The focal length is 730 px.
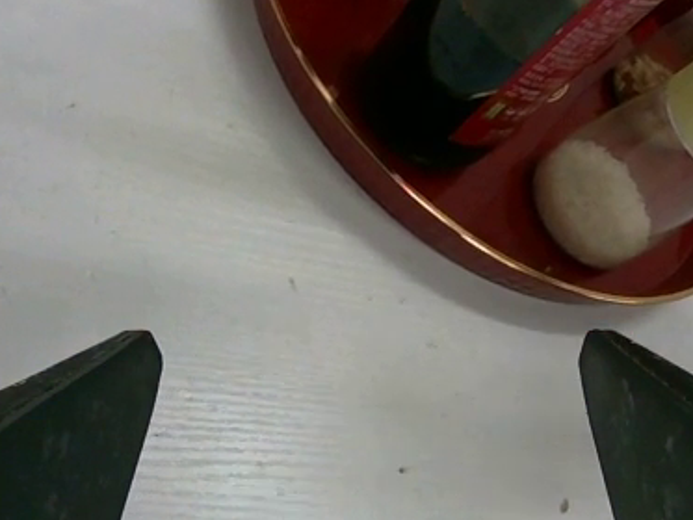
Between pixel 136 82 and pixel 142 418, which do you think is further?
pixel 136 82

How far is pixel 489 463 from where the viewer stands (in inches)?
10.25

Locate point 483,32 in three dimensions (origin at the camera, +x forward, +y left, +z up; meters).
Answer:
(0.241, -0.046, 0.076)

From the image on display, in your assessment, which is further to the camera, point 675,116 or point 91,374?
point 675,116

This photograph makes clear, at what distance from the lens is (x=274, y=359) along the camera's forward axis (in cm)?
23.9

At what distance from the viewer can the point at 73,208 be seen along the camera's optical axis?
0.230 metres

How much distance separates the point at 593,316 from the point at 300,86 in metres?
0.162

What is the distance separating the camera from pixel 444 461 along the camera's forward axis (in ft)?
0.828

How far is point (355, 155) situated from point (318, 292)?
0.177 feet

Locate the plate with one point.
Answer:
[366, 164]

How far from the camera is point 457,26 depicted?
24.8cm

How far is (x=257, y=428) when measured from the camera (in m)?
0.227

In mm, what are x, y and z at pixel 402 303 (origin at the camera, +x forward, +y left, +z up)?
(272, -21, -16)

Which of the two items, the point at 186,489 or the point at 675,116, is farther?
the point at 675,116

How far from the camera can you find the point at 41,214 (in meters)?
0.224

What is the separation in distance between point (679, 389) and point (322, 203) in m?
0.186

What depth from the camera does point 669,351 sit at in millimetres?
331

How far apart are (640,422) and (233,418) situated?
14.0 cm
